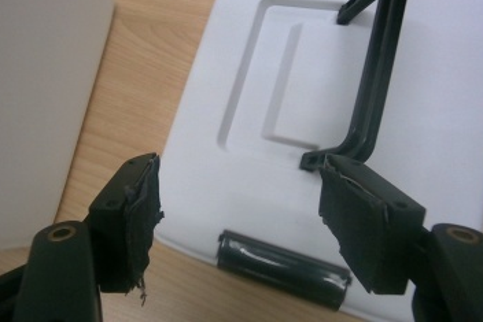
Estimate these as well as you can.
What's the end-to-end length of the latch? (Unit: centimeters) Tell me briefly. Roughly 6.9 centimeters at its longest.
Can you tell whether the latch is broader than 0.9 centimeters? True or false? true
